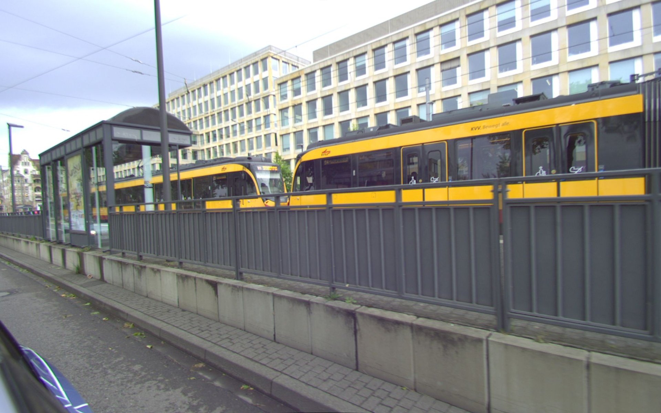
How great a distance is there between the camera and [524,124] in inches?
351

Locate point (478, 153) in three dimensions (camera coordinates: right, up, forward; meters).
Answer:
(5.27, 1.73, 11.85)

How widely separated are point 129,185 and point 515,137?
25.8 m

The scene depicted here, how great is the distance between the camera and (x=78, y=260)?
7.63 metres

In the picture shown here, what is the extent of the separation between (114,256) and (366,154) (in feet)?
27.2

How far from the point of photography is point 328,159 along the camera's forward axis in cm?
1321

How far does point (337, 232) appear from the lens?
3024 mm

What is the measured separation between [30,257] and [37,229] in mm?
914

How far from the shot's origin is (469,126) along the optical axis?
9784 mm

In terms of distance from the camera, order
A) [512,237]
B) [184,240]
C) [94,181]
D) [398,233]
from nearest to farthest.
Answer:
1. [512,237]
2. [398,233]
3. [184,240]
4. [94,181]

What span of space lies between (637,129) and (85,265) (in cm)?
1220

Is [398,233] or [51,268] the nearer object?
[398,233]

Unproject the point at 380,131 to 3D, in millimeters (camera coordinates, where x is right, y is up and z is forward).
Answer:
(1941, 2513, 11979)

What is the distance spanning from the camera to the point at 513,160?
9.04 m

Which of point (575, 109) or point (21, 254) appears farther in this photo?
point (21, 254)

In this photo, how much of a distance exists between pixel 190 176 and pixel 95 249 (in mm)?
12834

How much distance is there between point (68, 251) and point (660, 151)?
13415 mm

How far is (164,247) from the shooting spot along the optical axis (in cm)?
508

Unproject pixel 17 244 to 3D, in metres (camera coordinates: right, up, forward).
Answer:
(-11.10, -1.38, 12.38)

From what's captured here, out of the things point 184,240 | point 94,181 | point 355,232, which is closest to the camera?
point 355,232

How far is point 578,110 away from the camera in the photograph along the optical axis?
321 inches

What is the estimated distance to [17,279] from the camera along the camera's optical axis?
25.5ft

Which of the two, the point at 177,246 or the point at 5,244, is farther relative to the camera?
the point at 5,244
